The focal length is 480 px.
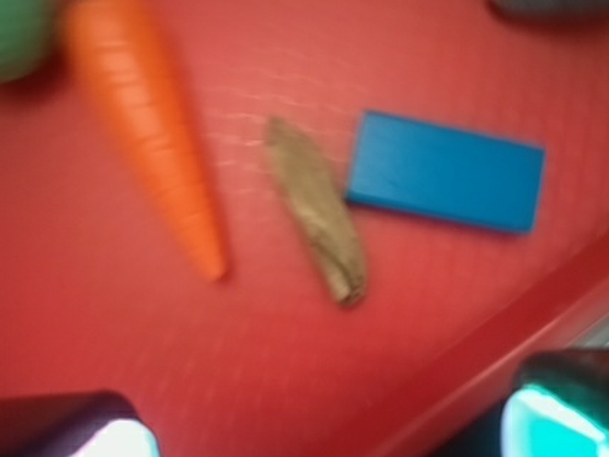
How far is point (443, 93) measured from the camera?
16.4 centimetres

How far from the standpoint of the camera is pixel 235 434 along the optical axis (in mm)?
158

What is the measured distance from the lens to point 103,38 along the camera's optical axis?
147mm

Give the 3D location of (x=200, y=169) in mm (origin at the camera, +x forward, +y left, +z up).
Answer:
(152, 33, 18)

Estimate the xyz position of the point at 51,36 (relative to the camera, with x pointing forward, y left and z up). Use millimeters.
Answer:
(158, 82, 62)

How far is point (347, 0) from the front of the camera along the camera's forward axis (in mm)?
168

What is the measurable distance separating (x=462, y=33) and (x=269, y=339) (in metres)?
0.125

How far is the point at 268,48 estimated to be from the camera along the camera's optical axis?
0.168 m

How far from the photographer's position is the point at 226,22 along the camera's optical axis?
6.66 inches

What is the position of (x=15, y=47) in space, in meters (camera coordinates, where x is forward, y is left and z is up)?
(0.148, 0.089, 0.056)

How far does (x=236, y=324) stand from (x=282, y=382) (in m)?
0.025

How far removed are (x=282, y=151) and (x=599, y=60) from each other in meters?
0.119

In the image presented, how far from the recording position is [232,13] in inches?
6.67

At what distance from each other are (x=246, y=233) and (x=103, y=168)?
54 mm

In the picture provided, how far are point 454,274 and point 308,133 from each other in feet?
0.226

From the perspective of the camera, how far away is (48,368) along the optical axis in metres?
0.163

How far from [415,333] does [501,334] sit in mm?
28

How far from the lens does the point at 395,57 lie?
0.166 meters
